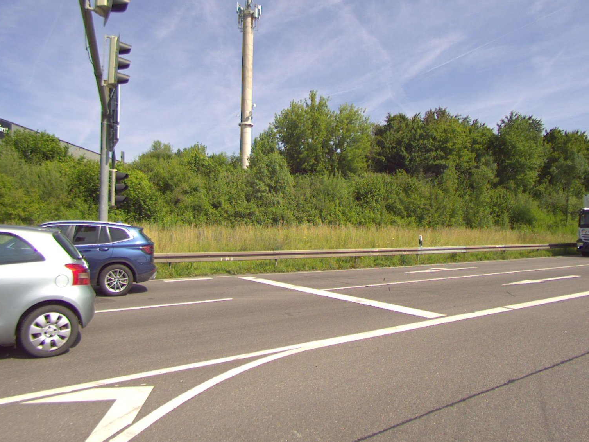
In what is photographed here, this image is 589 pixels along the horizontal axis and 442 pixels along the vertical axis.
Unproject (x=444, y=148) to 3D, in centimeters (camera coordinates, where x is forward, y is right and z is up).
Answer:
(4883, 1838, 862)

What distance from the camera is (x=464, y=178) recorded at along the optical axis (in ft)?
159

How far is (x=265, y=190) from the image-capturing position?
34568 millimetres

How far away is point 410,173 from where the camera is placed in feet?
158

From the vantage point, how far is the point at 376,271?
1404cm

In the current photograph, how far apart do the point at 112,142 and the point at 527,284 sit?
522 inches

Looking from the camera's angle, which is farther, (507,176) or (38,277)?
(507,176)

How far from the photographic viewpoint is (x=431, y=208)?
42265 millimetres

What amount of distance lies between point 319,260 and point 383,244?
14.8 feet

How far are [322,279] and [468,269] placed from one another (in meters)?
6.72

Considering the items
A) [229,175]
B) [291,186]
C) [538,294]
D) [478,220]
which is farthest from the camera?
[478,220]

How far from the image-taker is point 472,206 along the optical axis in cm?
4290

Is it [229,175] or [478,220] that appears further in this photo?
[478,220]

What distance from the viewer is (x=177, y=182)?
30953 mm

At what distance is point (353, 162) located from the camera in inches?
1702

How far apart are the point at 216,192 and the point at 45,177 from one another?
40.6ft

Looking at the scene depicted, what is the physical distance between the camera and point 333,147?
44.3 metres

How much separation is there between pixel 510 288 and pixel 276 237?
38.0 feet

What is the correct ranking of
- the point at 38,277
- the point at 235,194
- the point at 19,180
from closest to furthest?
the point at 38,277
the point at 19,180
the point at 235,194

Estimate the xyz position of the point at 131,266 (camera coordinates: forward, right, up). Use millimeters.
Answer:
(5079, -2222, -589)

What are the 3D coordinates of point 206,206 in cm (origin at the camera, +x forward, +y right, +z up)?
(3058, -714, 112)

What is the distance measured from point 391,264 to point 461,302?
364 inches

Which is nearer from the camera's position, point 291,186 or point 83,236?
point 83,236
